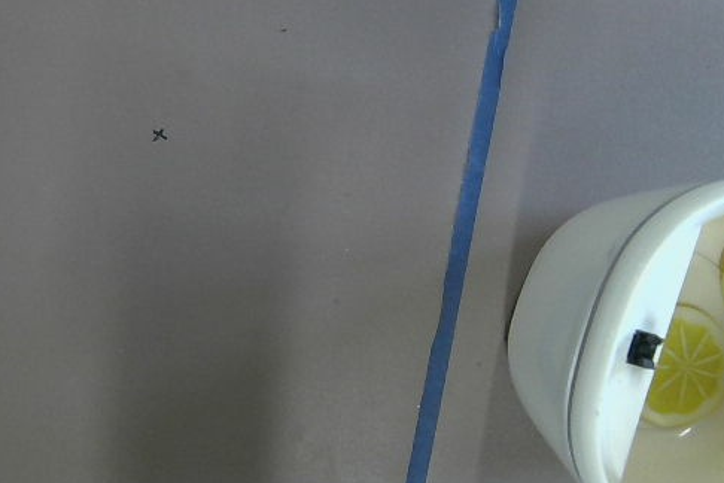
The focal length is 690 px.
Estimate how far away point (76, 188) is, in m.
0.372
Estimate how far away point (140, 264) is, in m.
0.372
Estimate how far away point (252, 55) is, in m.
0.362
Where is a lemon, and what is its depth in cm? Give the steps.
Position in the image: (691, 374)
Edges: (677, 425), (710, 318)
Size in pixels = sqrt((710 - 677)^2 + (425 - 318)^2) = 112 px
Actual size: about 5.6 cm
Depth = focal length * actual size / size in pixels = 690 * 5.6 / 112 = 34.5 cm
